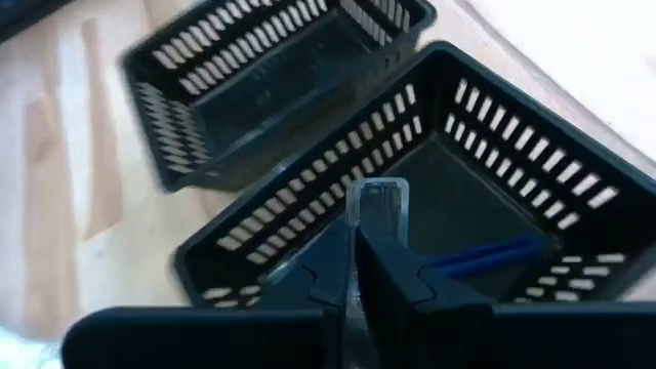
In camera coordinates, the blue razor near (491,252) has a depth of 15.7 cm.
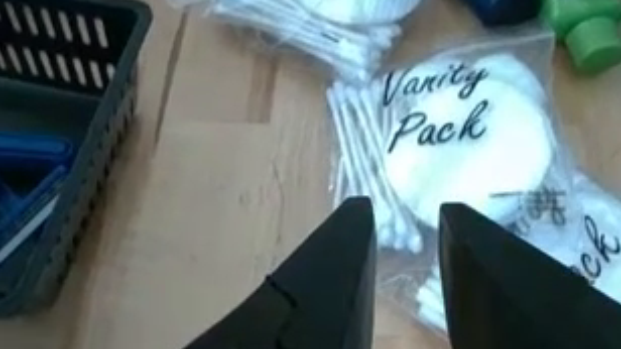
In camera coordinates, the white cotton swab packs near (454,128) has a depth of 22.9 cm.
